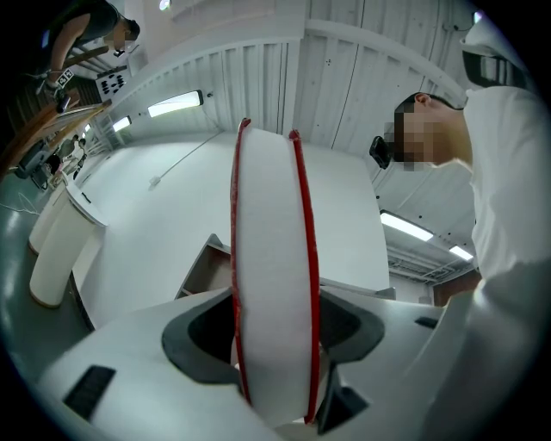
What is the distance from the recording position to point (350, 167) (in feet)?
3.987

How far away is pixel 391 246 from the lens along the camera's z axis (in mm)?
2290

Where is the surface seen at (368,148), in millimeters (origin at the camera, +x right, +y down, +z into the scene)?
(1147, -891, 1262)

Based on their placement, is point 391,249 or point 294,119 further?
point 391,249

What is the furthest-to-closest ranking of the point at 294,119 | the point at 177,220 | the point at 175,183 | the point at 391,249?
1. the point at 391,249
2. the point at 294,119
3. the point at 175,183
4. the point at 177,220

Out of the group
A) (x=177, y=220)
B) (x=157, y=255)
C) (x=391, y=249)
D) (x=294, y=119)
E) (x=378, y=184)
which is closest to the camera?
(x=157, y=255)

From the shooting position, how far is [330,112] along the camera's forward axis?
112.9 cm

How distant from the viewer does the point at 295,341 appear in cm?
7.5

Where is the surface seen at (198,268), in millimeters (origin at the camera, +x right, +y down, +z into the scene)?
(-333, 205, 501)

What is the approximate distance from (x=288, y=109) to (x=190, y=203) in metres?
1.308

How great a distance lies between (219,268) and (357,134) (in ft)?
6.103

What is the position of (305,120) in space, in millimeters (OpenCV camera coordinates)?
(357, -1199, 1289)

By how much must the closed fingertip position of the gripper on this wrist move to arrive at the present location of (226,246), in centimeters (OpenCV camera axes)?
(-26.9, 8.5, 56.3)

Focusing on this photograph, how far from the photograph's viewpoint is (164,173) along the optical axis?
110.4cm

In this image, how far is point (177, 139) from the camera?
5.415 ft

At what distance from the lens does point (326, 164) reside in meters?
1.199

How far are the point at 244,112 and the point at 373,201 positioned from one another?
6.094 ft

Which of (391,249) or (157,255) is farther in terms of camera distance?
(391,249)

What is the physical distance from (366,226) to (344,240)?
23.6 centimetres

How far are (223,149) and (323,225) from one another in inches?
54.21

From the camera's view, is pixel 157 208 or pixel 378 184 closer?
pixel 157 208

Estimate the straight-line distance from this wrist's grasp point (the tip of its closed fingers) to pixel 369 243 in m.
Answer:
0.858

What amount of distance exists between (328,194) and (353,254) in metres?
0.491

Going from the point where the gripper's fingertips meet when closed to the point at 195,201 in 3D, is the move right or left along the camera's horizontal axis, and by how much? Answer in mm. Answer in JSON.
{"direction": "left", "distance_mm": 598}

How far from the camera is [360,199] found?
0.941 metres

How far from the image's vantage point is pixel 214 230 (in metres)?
0.750

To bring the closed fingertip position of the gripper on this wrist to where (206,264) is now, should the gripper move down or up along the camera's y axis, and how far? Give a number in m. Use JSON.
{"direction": "down", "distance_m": 0.152}
